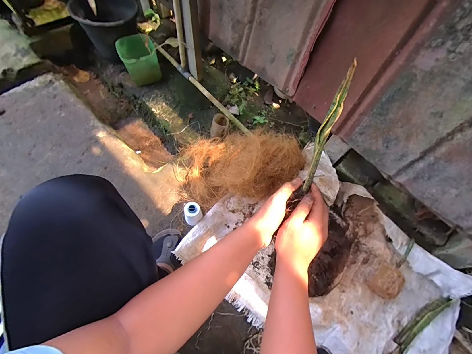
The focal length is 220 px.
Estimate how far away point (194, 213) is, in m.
0.697
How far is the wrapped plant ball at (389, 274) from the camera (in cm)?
72.6
